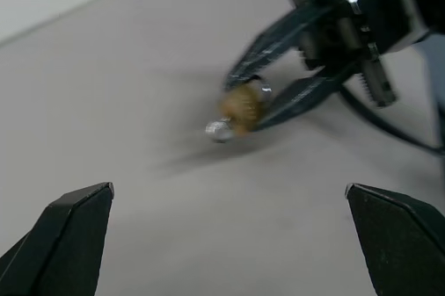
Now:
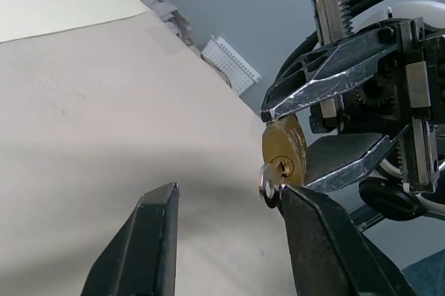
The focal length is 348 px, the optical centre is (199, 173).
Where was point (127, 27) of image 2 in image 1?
out of view
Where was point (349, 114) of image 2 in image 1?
moved
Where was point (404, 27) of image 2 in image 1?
moved
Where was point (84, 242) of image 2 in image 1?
[196, 146]
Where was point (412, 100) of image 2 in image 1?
moved
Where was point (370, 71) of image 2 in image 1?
moved
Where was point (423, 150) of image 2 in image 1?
moved
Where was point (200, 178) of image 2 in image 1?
hidden
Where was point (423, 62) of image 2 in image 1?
moved
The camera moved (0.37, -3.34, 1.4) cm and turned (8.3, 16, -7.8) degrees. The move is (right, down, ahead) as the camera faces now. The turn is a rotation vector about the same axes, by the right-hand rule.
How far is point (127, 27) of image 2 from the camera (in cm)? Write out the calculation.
In image 1: out of view, so can't triangulate
Depth ≈ 50.0 cm
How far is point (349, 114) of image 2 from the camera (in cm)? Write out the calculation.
In image 1: it moved, so can't triangulate
Depth ≈ 16.2 cm
